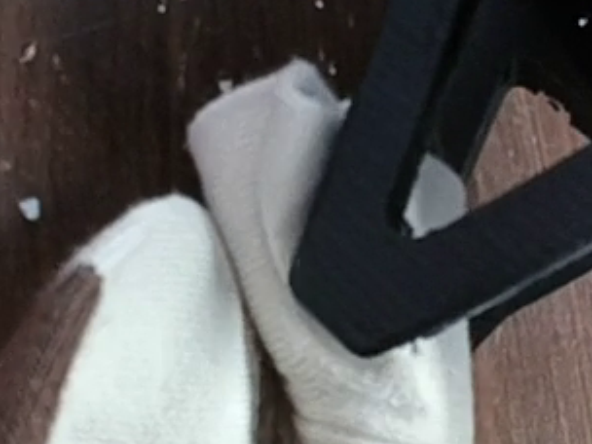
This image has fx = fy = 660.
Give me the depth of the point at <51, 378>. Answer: 7.5 cm.
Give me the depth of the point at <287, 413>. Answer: 9.6 cm.
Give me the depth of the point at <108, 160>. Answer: 9.2 cm.
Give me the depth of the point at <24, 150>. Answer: 8.3 cm.
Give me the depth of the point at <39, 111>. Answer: 8.6 cm.
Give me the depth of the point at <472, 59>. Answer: 12.0 cm.
